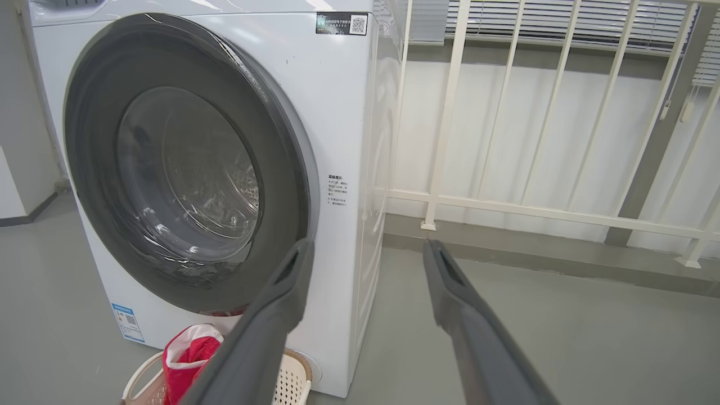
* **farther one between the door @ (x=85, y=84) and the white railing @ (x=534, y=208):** The white railing
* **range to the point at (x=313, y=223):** 16.3in
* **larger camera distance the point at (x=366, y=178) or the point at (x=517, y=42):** The point at (x=517, y=42)
